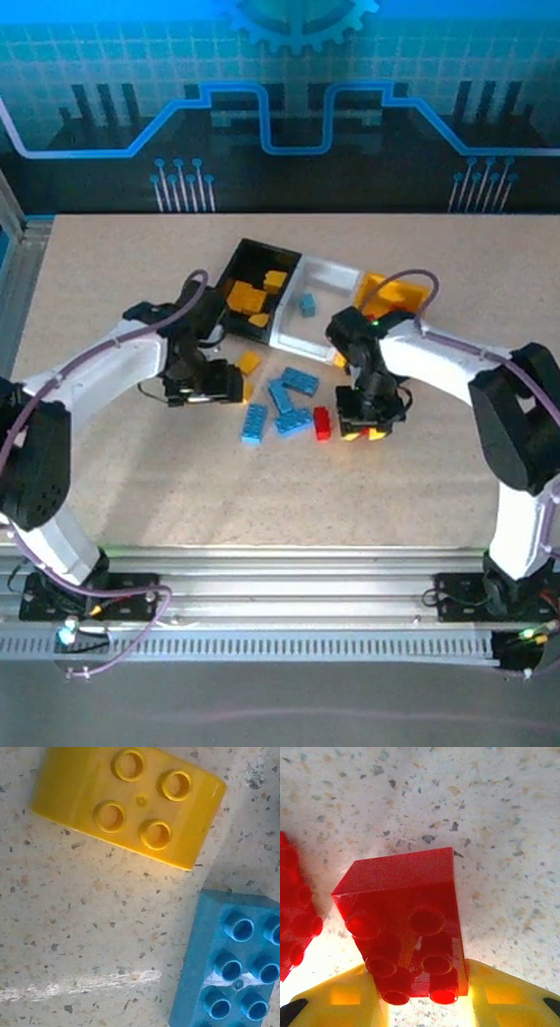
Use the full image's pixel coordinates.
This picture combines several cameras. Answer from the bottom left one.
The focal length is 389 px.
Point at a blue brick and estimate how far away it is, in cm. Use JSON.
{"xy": [230, 973], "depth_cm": 14.4}
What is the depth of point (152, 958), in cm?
16.1
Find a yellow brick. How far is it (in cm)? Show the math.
Location: (125, 789)
Edge pixels: (44, 759), (209, 825)
Span in the image = √((209 − 44)² + (825 − 759)²) = 178 px
True span ≈ 5.9 cm
Depth = focal length × true span ÷ span in the image = 389 × 5.9 ÷ 178 = 12.9 cm
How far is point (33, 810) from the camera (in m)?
0.13
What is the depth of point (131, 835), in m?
0.12
